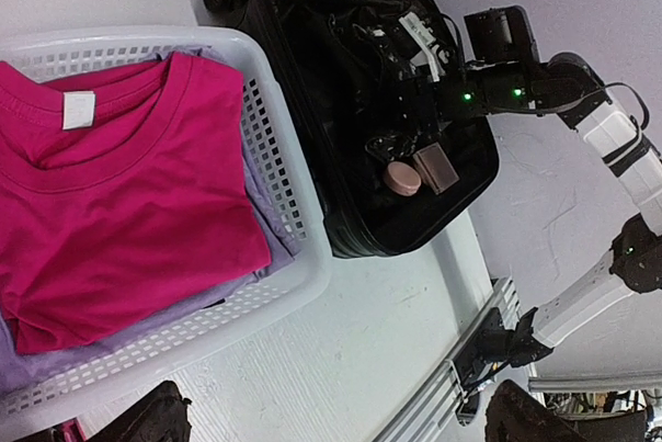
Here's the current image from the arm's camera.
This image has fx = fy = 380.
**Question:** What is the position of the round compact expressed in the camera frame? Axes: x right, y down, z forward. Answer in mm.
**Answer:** [79, -51, 499]

